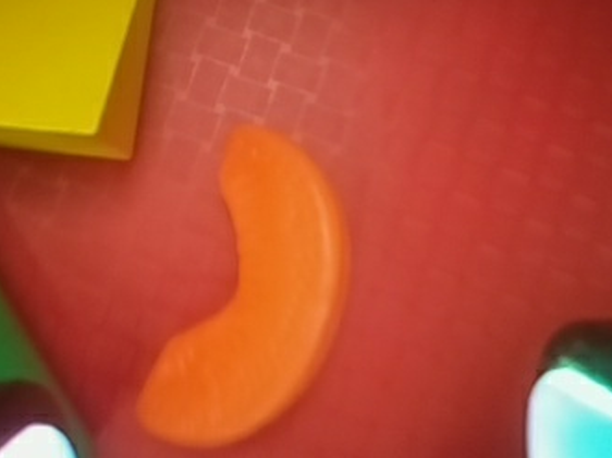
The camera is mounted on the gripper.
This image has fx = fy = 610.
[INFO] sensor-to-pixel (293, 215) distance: 11.3 cm
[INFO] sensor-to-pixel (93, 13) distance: 10.5 cm
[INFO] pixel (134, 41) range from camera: 11.0 cm
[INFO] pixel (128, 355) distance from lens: 11.9 cm
